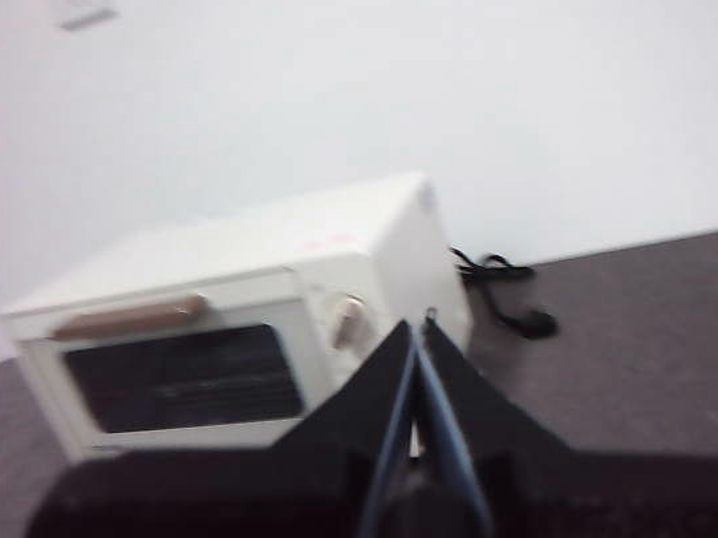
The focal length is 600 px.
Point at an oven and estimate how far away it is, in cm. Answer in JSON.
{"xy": [223, 326], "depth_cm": 47.9}
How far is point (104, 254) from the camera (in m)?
0.640
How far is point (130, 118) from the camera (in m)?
0.862
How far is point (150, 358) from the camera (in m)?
0.514
